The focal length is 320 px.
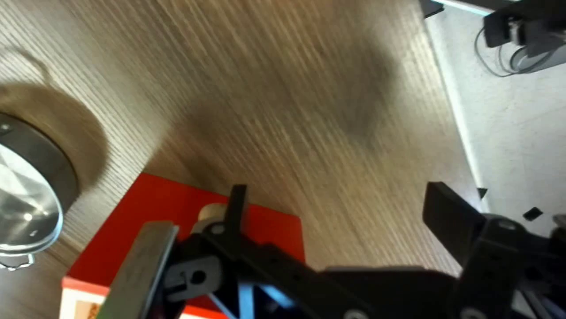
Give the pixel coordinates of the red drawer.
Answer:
[172,195]

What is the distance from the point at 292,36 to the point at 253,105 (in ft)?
0.140

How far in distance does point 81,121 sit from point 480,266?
209 mm

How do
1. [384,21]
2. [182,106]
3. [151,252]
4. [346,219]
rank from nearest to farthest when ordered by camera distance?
[151,252] < [384,21] < [182,106] < [346,219]

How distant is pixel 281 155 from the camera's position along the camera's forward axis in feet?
0.660

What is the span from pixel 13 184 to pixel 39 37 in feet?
0.370

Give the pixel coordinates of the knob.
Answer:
[213,211]

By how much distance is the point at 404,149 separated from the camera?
0.198 m

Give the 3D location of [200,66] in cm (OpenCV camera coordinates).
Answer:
(-4.4, -5.0, 17.2)

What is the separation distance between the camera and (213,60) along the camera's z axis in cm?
17.0

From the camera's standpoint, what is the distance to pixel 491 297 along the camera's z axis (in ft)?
0.243

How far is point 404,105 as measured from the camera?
0.599 ft

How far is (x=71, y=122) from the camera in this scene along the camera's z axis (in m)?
0.193

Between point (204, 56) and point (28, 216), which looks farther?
point (28, 216)

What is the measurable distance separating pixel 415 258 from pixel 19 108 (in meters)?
0.283

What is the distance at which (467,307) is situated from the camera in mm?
71

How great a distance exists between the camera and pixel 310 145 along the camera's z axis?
19.6cm

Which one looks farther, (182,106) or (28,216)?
(28,216)

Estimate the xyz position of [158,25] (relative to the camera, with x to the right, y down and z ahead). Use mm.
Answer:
(-63, -67, 162)
